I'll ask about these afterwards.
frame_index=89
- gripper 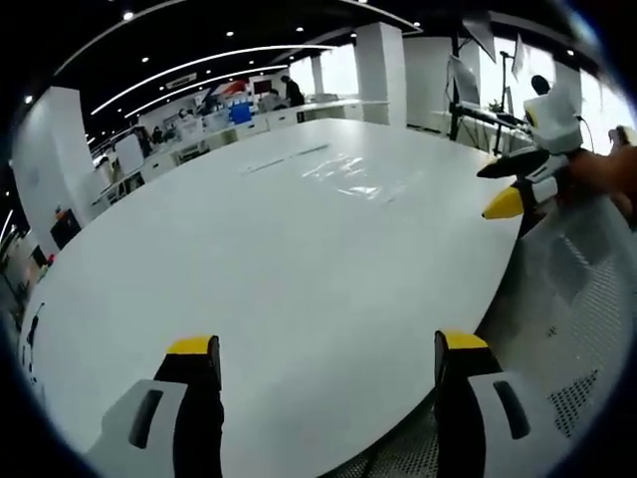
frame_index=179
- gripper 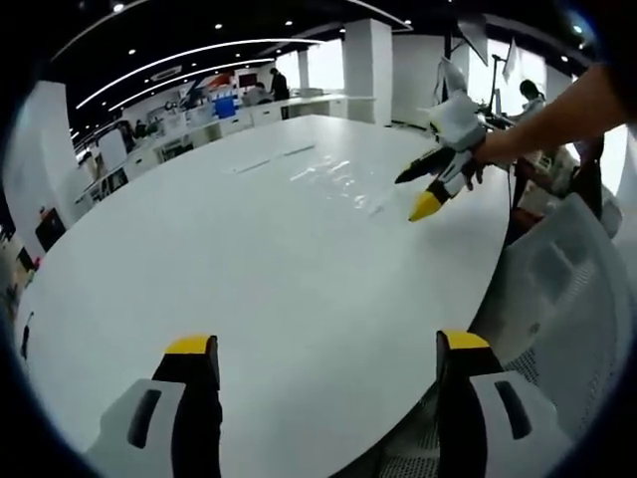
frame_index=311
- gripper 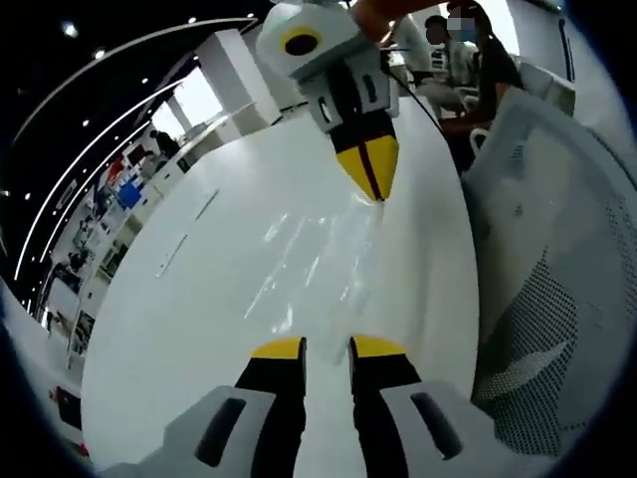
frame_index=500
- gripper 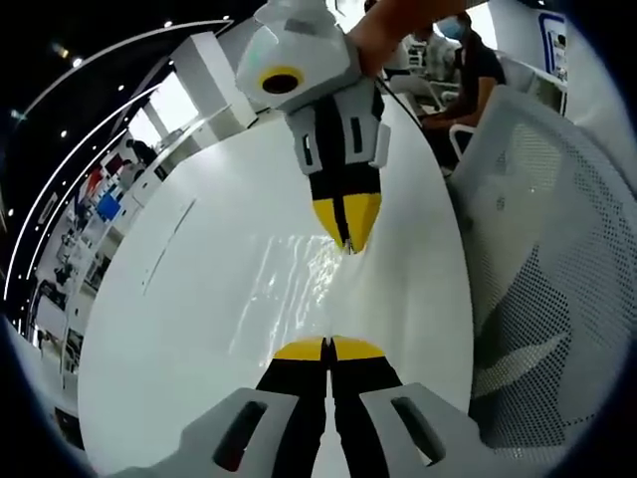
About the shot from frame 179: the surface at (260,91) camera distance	327 cm
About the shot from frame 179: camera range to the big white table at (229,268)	26 cm
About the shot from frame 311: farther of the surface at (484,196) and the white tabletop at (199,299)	the white tabletop at (199,299)
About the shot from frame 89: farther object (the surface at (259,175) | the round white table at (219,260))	the surface at (259,175)
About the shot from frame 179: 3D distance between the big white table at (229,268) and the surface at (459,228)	36 cm
